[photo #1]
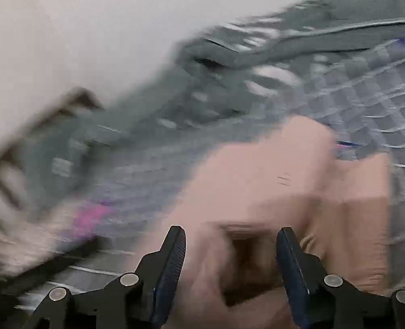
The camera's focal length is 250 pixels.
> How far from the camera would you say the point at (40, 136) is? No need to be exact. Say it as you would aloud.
eight hundred fifty-four millimetres
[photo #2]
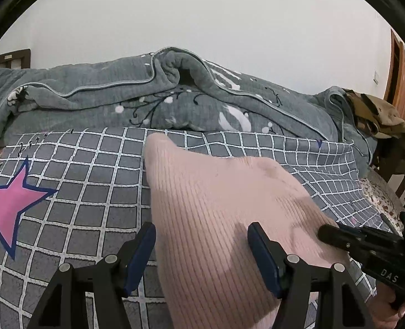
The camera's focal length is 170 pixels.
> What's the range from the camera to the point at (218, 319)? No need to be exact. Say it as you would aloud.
sixty-nine millimetres
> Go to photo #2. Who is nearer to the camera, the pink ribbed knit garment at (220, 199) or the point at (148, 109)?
the pink ribbed knit garment at (220, 199)
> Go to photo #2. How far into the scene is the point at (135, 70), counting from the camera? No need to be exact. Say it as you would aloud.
three hundred fifty-four millimetres
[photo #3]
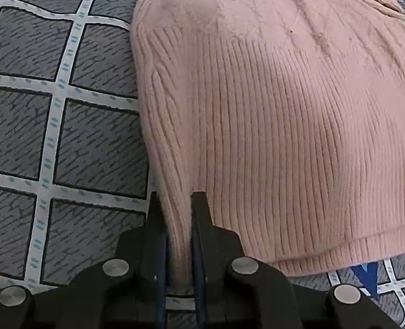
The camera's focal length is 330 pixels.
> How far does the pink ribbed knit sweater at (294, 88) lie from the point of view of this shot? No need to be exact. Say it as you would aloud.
one hundred thirty-five millimetres
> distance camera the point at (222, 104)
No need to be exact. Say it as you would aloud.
one hundred twenty-six millimetres
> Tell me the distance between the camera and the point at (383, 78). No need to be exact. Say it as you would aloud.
one hundred seventy-six millimetres
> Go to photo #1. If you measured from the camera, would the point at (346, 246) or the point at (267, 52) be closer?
the point at (346, 246)
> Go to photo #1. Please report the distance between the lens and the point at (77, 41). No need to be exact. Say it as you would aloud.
one thousand seventy-eight millimetres
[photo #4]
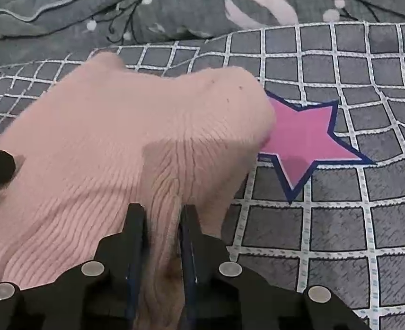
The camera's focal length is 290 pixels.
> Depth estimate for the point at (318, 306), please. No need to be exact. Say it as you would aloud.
sixty-nine millimetres
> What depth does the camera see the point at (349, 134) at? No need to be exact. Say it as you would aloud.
two hundred thirty millimetres
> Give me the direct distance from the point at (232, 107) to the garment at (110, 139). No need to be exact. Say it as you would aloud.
eighty millimetres
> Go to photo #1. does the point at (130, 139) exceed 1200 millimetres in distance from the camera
nope
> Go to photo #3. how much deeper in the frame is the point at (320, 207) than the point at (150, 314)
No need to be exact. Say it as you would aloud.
sixty-two millimetres
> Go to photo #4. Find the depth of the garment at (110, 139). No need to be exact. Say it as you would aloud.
one hundred seventy-nine millimetres
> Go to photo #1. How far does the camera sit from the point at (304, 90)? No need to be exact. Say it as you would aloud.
three hundred ninety-one millimetres
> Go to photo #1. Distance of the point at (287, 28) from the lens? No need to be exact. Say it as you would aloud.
four hundred fifty-one millimetres
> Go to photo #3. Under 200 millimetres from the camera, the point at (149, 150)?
yep
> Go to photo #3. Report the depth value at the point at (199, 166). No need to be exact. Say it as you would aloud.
one hundred twenty millimetres
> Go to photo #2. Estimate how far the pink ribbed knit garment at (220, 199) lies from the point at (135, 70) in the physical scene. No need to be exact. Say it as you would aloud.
three hundred eighty-one millimetres
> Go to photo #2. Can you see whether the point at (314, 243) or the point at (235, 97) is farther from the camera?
the point at (235, 97)
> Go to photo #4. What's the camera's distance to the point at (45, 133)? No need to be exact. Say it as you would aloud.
one hundred eighty-six millimetres
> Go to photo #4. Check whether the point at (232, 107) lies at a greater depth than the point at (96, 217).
yep
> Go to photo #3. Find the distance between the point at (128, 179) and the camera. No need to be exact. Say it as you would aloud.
one hundred twenty-four millimetres
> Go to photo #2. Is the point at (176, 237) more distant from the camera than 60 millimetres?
yep
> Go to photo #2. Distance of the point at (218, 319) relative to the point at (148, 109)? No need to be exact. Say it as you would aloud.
three hundred seventy-two millimetres
